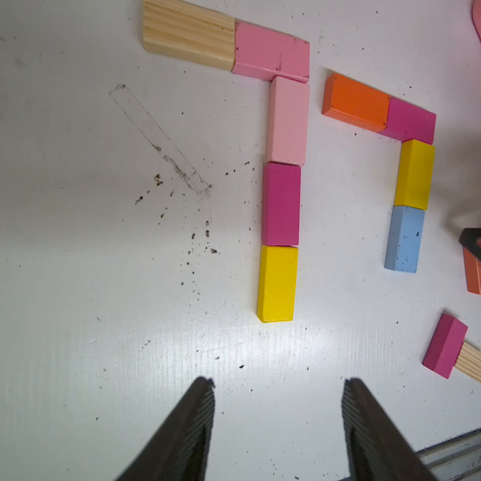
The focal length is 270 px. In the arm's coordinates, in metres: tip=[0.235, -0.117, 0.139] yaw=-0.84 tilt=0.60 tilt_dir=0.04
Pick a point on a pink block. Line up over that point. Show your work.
Pink block: pixel (271, 54)
Where the gripper would land: (215, 304)
Error right in the image ≈ 0.040 m
Error up in the image ≈ 0.179 m
Image right, in the arm's axes = (cos(yaw), sin(yaw)) = (cos(-0.84), sin(-0.84)) = (0.667, -0.745)
Image up, in the arm's axes = (-sin(yaw), cos(yaw)) = (0.745, 0.667)
Move = error right × image right + error up × image up = 0.040 × (0.667, -0.745) + 0.179 × (0.745, 0.667) = (0.160, 0.090) m
Target = tip + move = (0.235, -0.117) + (0.160, 0.090) = (0.395, -0.027) m
Length of the move = √(0.160² + 0.090²) = 0.184 m
Lined up before the move (within 0.02 m)? 0.184 ≥ 0.02, so no
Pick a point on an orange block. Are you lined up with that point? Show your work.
Orange block: pixel (357, 104)
Where the gripper would land: (215, 304)
Error right in the image ≈ 0.118 m
Error up in the image ≈ 0.157 m
Image right, in the arm's axes = (cos(yaw), sin(yaw)) = (cos(-0.84), sin(-0.84)) = (0.667, -0.745)
Image up, in the arm's axes = (-sin(yaw), cos(yaw)) = (0.745, 0.667)
Move = error right × image right + error up × image up = 0.118 × (0.667, -0.745) + 0.157 × (0.745, 0.667) = (0.196, 0.017) m
Target = tip + move = (0.235, -0.117) + (0.196, 0.017) = (0.431, -0.100) m
Length of the move = √(0.196² + 0.017²) = 0.197 m
Lined up (within 0.02 m)? 0.197 ≥ 0.02, so no
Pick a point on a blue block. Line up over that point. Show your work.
Blue block: pixel (407, 217)
Where the gripper would land: (215, 304)
Error right in the image ≈ 0.181 m
Error up in the image ≈ 0.066 m
Image right, in the arm's axes = (cos(yaw), sin(yaw)) = (cos(-0.84), sin(-0.84)) = (0.667, -0.745)
Image up, in the arm's axes = (-sin(yaw), cos(yaw)) = (0.745, 0.667)
Move = error right × image right + error up × image up = 0.181 × (0.667, -0.745) + 0.066 × (0.745, 0.667) = (0.170, -0.091) m
Target = tip + move = (0.235, -0.117) + (0.170, -0.091) = (0.405, -0.208) m
Length of the move = √(0.170² + (-0.091)²) = 0.193 m
Lined up before the move (within 0.02 m)? 0.193 ≥ 0.02, so no
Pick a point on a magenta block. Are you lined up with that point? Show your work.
Magenta block: pixel (282, 176)
Where the gripper would land: (215, 304)
Error right in the image ≈ 0.050 m
Error up in the image ≈ 0.095 m
Image right, in the arm's axes = (cos(yaw), sin(yaw)) = (cos(-0.84), sin(-0.84)) = (0.667, -0.745)
Image up, in the arm's axes = (-sin(yaw), cos(yaw)) = (0.745, 0.667)
Move = error right × image right + error up × image up = 0.050 × (0.667, -0.745) + 0.095 × (0.745, 0.667) = (0.104, 0.026) m
Target = tip + move = (0.235, -0.117) + (0.104, 0.026) = (0.339, -0.091) m
Length of the move = √(0.104² + 0.026²) = 0.107 m
Lined up (within 0.02 m)? 0.107 ≥ 0.02, so no
